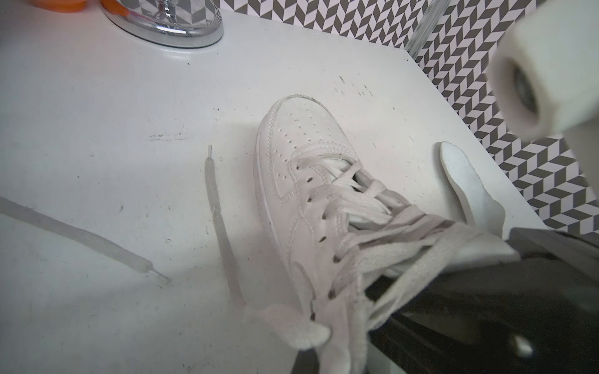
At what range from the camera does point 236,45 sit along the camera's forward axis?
13.86 inches

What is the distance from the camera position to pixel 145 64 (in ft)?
0.86

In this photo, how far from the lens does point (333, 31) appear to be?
52.3 cm

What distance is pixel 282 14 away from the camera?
0.45 meters

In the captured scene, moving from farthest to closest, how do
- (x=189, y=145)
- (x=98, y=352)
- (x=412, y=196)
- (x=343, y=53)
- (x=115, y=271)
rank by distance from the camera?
(x=343, y=53), (x=412, y=196), (x=189, y=145), (x=115, y=271), (x=98, y=352)

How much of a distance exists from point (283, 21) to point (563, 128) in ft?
1.78

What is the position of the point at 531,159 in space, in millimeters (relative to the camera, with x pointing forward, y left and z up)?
(493, -511, 86)

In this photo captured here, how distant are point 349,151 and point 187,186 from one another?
0.528ft

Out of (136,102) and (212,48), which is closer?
(136,102)

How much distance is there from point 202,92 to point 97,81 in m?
0.10

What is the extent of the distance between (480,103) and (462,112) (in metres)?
0.04

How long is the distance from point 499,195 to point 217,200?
50.4 centimetres

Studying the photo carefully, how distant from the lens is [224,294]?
174mm

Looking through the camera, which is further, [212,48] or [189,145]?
[212,48]

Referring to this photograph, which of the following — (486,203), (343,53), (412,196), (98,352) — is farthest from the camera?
(343,53)

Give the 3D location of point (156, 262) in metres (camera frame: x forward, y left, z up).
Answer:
(0.169, 0.127, -0.049)

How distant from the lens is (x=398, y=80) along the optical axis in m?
0.52

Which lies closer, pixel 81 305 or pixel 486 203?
pixel 81 305

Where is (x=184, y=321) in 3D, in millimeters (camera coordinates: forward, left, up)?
(157, 98, -87)

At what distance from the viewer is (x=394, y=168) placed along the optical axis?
1.108 ft

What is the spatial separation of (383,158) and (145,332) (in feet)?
1.10

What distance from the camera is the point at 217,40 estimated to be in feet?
1.09

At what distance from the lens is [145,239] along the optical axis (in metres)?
0.17
